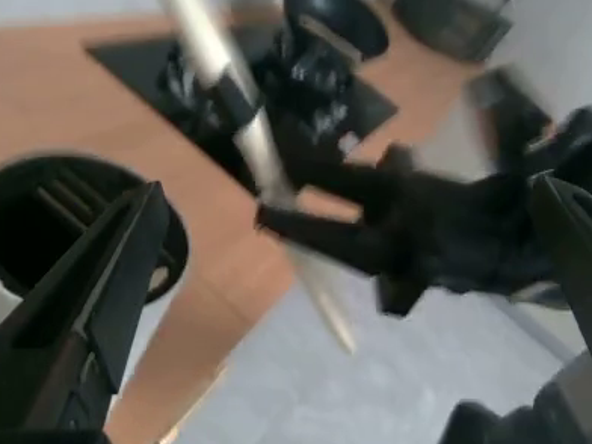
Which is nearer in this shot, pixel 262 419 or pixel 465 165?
pixel 262 419

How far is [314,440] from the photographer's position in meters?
1.450

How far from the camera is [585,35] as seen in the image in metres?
1.817

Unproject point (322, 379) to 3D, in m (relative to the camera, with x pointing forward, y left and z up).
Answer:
(1.594, -0.088, -0.509)

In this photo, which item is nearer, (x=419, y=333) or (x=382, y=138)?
(x=382, y=138)

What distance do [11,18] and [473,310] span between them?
80.80 inches

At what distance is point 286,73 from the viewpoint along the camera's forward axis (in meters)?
0.972

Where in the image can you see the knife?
(237, 92)

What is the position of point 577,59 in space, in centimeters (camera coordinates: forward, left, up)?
(185.9, -110.1, 63.5)

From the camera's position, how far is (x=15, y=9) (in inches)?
30.25

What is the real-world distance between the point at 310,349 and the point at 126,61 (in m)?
1.111

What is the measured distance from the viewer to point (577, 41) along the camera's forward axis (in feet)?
6.024

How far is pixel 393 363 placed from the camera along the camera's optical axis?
179.3 cm

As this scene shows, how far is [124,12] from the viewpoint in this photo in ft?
3.076

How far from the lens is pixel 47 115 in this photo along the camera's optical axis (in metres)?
0.692

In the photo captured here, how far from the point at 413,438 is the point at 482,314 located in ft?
2.686

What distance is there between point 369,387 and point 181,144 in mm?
1185

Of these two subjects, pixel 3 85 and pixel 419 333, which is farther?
pixel 419 333
